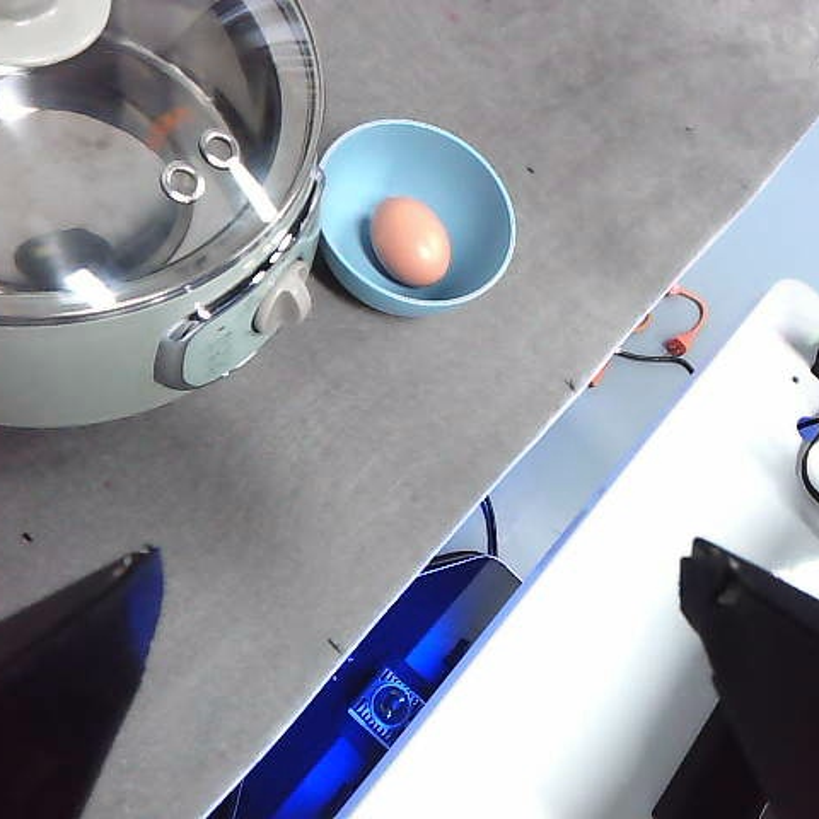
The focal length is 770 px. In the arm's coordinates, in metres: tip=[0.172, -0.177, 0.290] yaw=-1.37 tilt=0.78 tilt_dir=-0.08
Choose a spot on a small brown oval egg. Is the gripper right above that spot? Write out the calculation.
Small brown oval egg: pixel (410, 239)
Where the gripper would land: (274, 673)
Gap right in the image ≈ 0.061 m
Gap up in the image ≈ 0.245 m
Image right, in the arm's axes = (cos(yaw), sin(yaw)) = (cos(-1.37), sin(-1.37)) = (0.199, -0.980)
Image up, in the arm's axes = (-sin(yaw), cos(yaw)) = (0.980, 0.199)
Move = gap right * image right + gap up * image up = 0.061 * (0.199, -0.980) + 0.245 * (0.980, 0.199) = (0.252, -0.011) m
Goal = tip + move = (0.172, -0.177) + (0.252, -0.011) = (0.424, -0.188) m
Length of the move = sqrt(0.252^2 + (-0.011)^2) = 0.252 m
Lined up (within 0.02 m)? 0.252 >= 0.02, so no
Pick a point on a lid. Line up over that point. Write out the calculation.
Lid: pixel (92, 183)
Where the gripper would land: (274, 673)
Gap right in the image ≈ -0.105 m
Gap up in the image ≈ 0.211 m
Image right, in the arm's axes = (cos(yaw), sin(yaw)) = (cos(-1.37), sin(-1.37)) = (0.199, -0.980)
Image up, in the arm's axes = (-sin(yaw), cos(yaw)) = (0.980, 0.199)
Move = gap right * image right + gap up * image up = -0.105 * (0.199, -0.980) + 0.211 * (0.980, 0.199) = (0.186, 0.145) m
Goal = tip + move = (0.172, -0.177) + (0.186, 0.145) = (0.358, -0.032) m
Length of the move = sqrt(0.186^2 + 0.145^2) = 0.236 m
Lined up before moving (within 0.02 m)? 0.236 >= 0.02, so no
